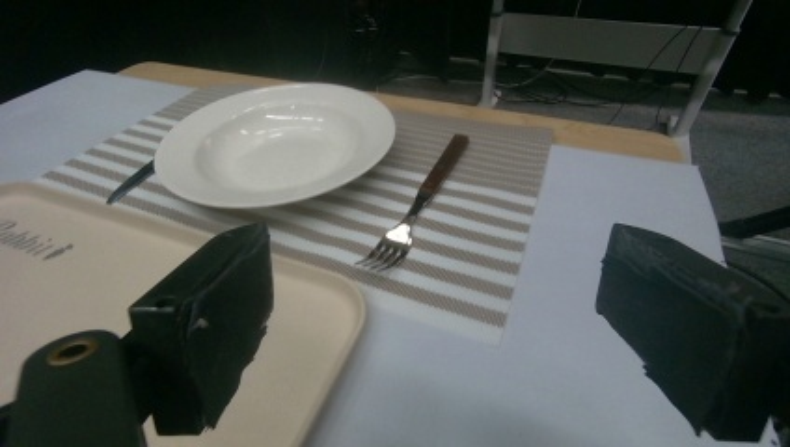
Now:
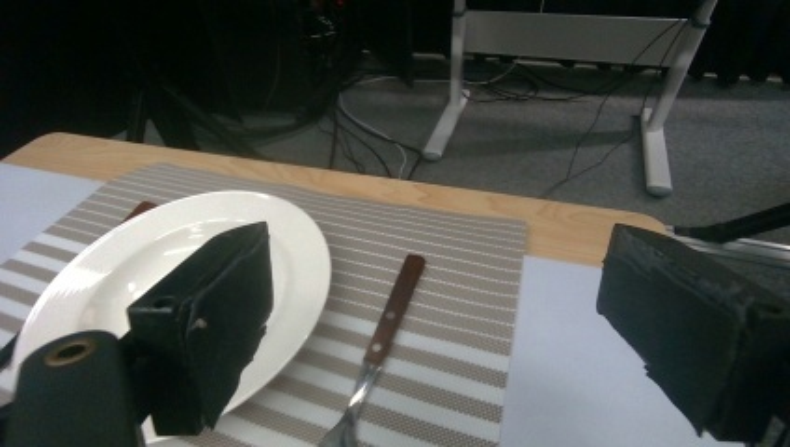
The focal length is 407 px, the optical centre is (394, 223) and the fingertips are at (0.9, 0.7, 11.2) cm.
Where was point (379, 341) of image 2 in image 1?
[431, 181]
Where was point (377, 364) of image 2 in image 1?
[429, 195]
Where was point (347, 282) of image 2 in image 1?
[403, 151]
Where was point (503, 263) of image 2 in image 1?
[533, 147]
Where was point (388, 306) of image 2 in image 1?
[439, 161]
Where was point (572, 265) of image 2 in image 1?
[592, 152]
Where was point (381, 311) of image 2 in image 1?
[432, 165]
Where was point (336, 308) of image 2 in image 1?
[393, 165]
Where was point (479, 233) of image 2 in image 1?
[513, 133]
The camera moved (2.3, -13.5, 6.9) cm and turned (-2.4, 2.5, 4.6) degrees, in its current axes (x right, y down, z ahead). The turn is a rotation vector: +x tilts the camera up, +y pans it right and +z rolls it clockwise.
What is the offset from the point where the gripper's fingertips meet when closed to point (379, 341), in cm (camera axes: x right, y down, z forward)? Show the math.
Match in image 1: (431, 181)
Lens distortion: small
Without the rotation = (431, 181) rotated by (2.4, -2.5, -4.6) degrees = (409, 162)
Shift in y = 162 - 341 = -179 px
Pixels from centre = 162 - 223 = -61 px
Depth = (focal length * move down - pixels from centre * move ahead) / shift = (407 * (-13.5) - (-61) * 6.9) / (-179) = (-5494.5 - (-420.9)) / (-179) = -5073.6 / (-179) = 28.3 cm
Right of the camera = (x - centre x) * depth / focal length = (379 - 394) * 28.3 / 407 = -1.0 cm
Down from the camera = (y - centre y) * depth / focal length = (341 - 223) * 28.3 / 407 = 8.2 cm
From the fingertips = (right, down, depth) - fingertips = (-1.0, 8.2, 28.3) - (0.9, 0.7, 11.2) = (-1.9, 7.5, 17.1) cm
Would closing now pinch that exact spot? no
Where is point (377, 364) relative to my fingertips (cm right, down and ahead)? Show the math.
Match in image 1: (429, 195)
Lens distortion: small
Without the rotation = (429, 195) rotated by (2.4, -2.5, -4.6) degrees = (408, 176)
Shift in y = 176 - 364 = -188 px
Pixels from centre = 176 - 223 = -47 px
Depth = (focal length * move down - pixels from centre * move ahead) / shift = (407 * (-13.5) - (-47) * 6.9) / (-188) = (-5494.5 - (-324.3)) / (-188) = -5170.2 / (-188) = 27.5 cm
Right of the camera = (x - centre x) * depth / focal length = (377 - 394) * 27.5 / 407 = -1.1 cm
Down from the camera = (y - centre y) * depth / focal length = (364 - 223) * 27.5 / 407 = 9.5 cm
From the fingertips = (right, down, depth) - fingertips = (-1.1, 9.5, 27.5) - (0.9, 0.7, 11.2) = (-2.0, 8.8, 16.3) cm
Would closing now pinch that exact spot? no
